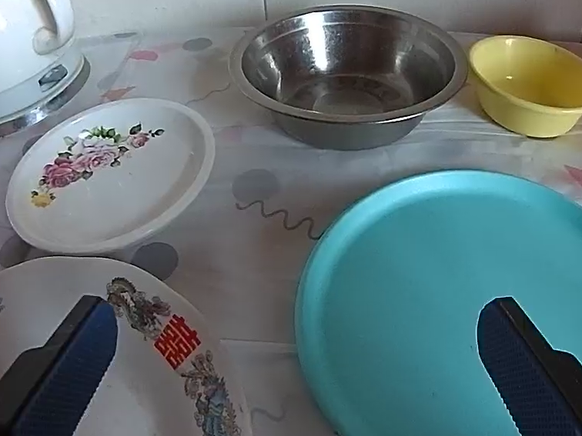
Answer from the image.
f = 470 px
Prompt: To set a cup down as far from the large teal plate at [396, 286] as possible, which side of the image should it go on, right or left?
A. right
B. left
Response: B. left

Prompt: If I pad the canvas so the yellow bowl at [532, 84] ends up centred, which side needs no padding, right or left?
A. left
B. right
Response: A. left

